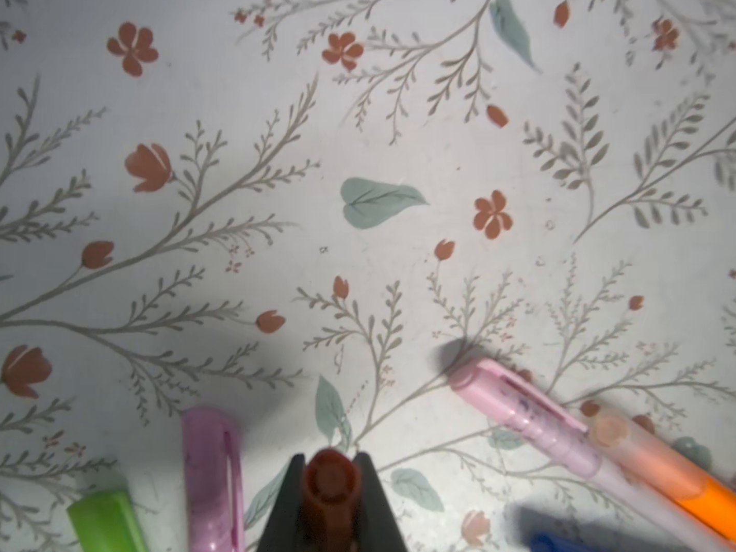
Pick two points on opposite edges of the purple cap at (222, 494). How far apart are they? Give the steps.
Physical size ≈ 1.9 cm
Edge pixels: (186, 496), (243, 493)
Size in pixels = √((243 − 186)² + (496 − 493)²) = 57 px
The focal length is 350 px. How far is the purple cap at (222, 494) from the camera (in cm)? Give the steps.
Distance from the camera = focal length × physical size ÷ size in pixels = 350 × 1.9 ÷ 57 = 11.7 cm
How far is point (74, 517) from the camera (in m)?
0.106
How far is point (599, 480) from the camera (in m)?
0.125
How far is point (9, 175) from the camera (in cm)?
11.5
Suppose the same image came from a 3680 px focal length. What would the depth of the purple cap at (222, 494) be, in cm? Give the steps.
Distance from the camera = focal length × physical size ÷ size in pixels = 3680 × 1.9 ÷ 57 = 122.7 cm
